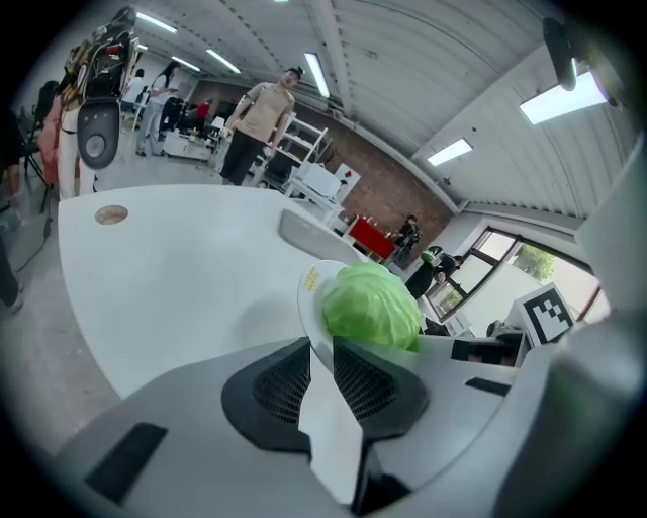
Tell me how far into the scene the point at (203, 168) sits, measured from the camera. Roughly is fine. Reply in plain English.
Around 7 feet.

Along the viewing direction, how far away is the point at (418, 220)? Roughly is fine. Reply in plain English.
Roughly 12 feet from the viewpoint.

Does the point at (260, 181) lie farther from the camera than the grey rectangular dish @ (302, 231)? Reply YES or NO.
YES

What distance is there between the grey rectangular dish @ (302, 231) and the point at (200, 172)? Roughly is fine. Reply in plain English.
Straight line: 10 feet.

I'm trying to figure out if the point at (286, 139) or the point at (301, 174) is closer to the camera. Which? Reply in plain English.
Should be the point at (301, 174).

Tell me the distance between the point at (418, 220) and the point at (260, 181). Roughly is fine. Reply in plain English.
~13 feet

Looking at this photo, what's the depth of the point at (200, 172)? Roughly is fine. Reply in plain English.
7 feet.

